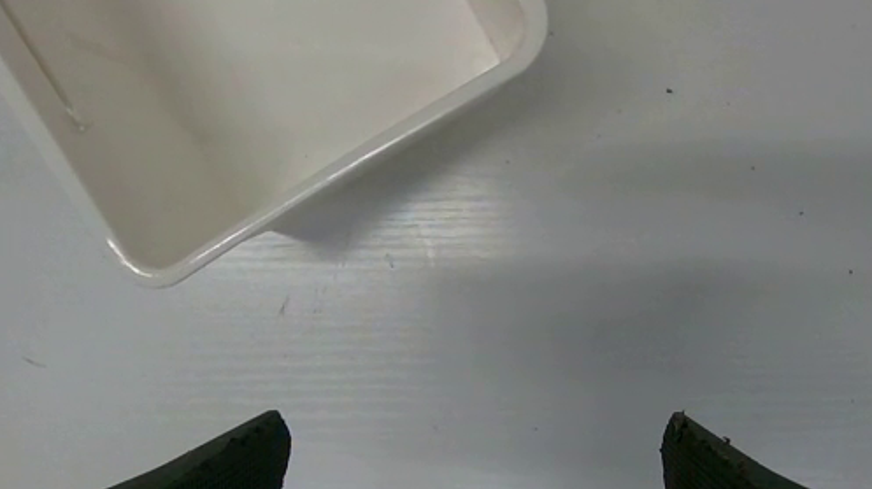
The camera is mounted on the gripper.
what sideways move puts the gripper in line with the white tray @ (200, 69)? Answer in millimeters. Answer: 115 millimeters left
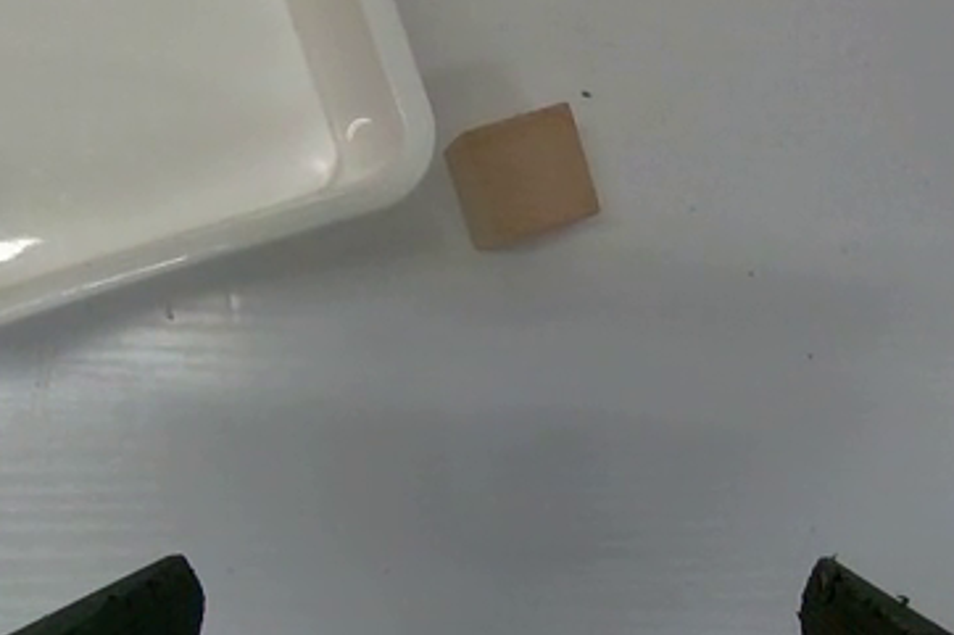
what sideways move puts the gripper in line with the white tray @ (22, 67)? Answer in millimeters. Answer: 125 millimeters left
